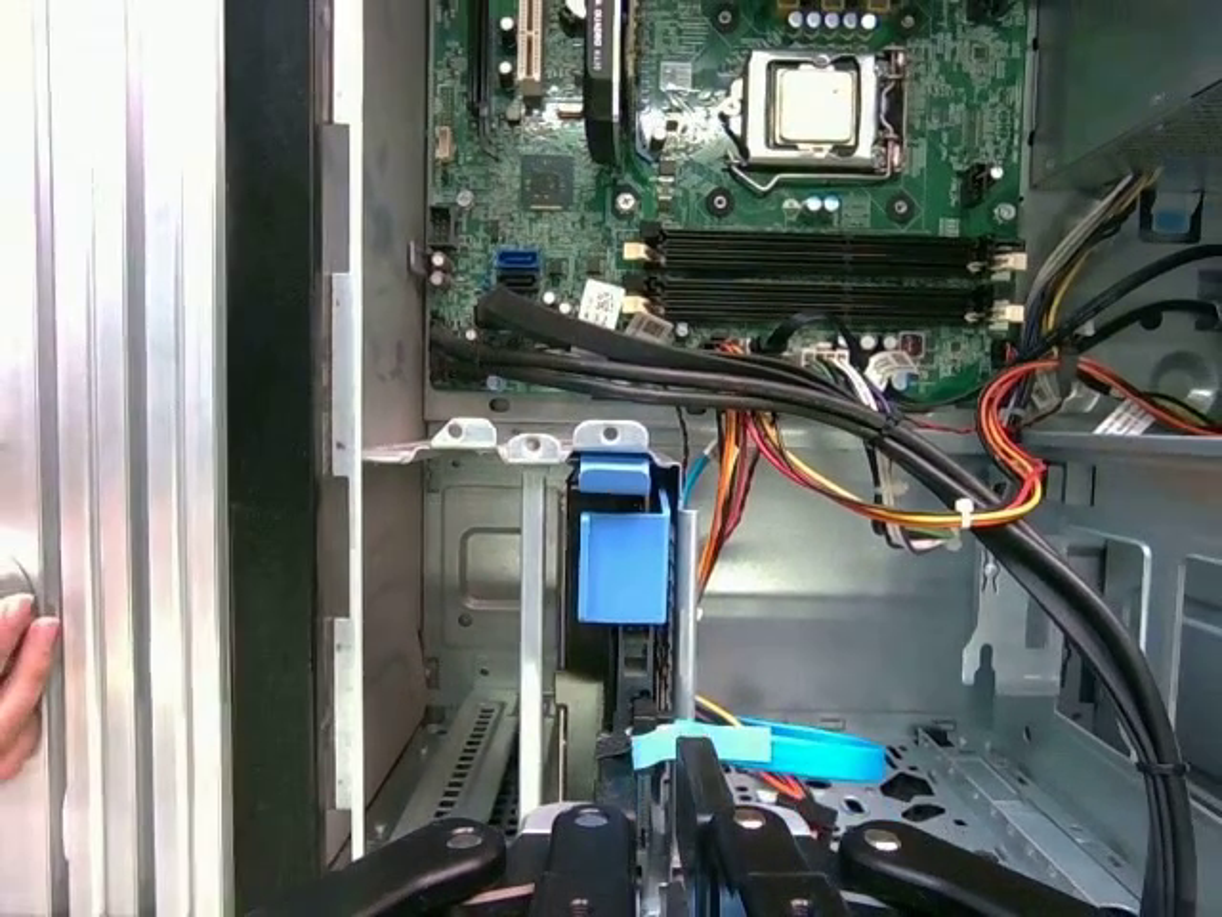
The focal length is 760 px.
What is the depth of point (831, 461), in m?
0.335
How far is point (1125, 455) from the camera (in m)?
0.246
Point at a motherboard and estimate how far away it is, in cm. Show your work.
Position in the image: (690, 172)
Opposite edges: (430, 184), (1020, 200)
Size in pixels = sqrt((1020 - 430)^2 + (200 - 184)^2) = 590 px
True size: about 24.6 cm
Distance = focal length * true size / size in pixels = 760 * 24.6 / 590 = 31.7 cm
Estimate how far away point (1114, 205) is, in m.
0.298
